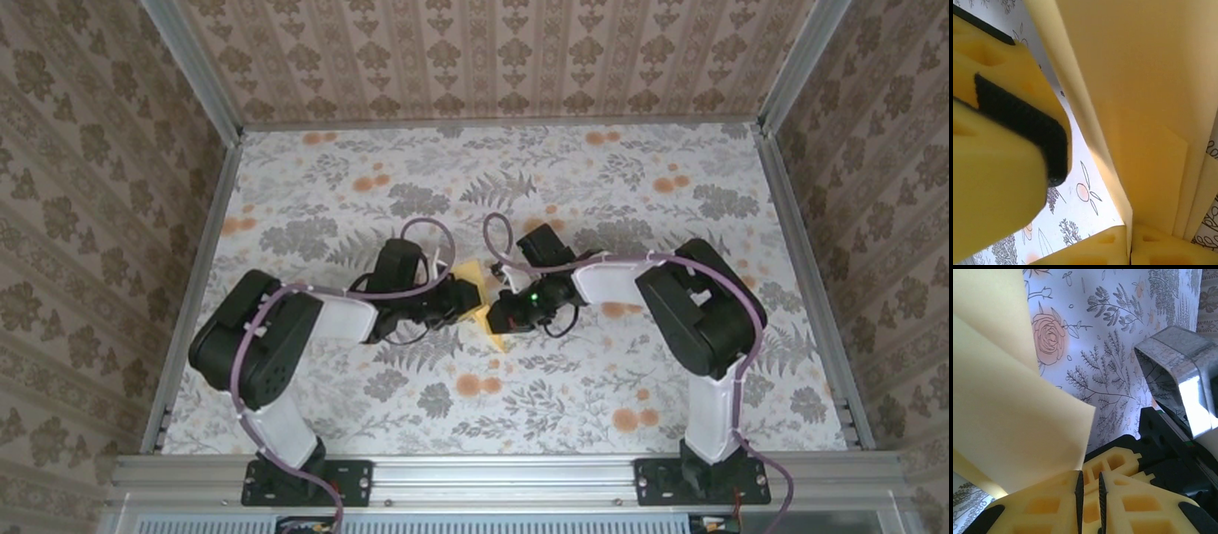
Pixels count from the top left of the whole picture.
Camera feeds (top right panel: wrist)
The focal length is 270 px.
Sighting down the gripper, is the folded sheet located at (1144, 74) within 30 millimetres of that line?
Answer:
No.
